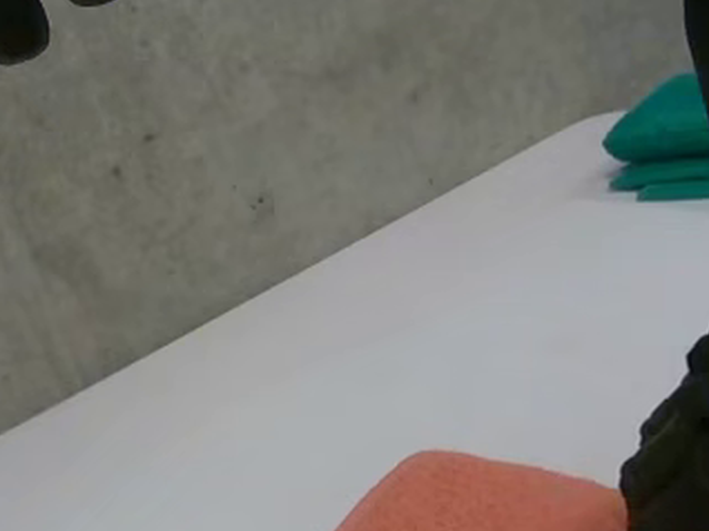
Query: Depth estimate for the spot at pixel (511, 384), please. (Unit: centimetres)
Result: 49.4 centimetres.
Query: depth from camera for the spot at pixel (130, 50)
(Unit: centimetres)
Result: 71.4 centimetres.
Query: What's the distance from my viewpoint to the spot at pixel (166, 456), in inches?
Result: 21.7 inches.
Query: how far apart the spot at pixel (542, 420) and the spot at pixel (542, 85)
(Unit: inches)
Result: 23.8 inches.
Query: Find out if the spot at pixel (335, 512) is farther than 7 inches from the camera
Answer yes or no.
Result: Yes.
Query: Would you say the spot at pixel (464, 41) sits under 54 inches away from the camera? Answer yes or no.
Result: Yes.
